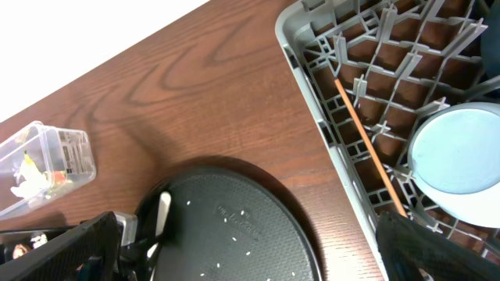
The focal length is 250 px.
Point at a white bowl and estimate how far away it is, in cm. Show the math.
Location: (454, 151)
Opposite edges: (453, 106), (453, 215)
Apparent span = 215 − 106 = 109 px
Physical span ≈ 10.2 cm
Depth = focal length × physical span / apparent span = 250 × 10.2 / 109 = 23.4 cm
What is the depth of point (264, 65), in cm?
40.1
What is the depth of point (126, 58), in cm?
51.6
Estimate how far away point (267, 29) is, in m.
0.400
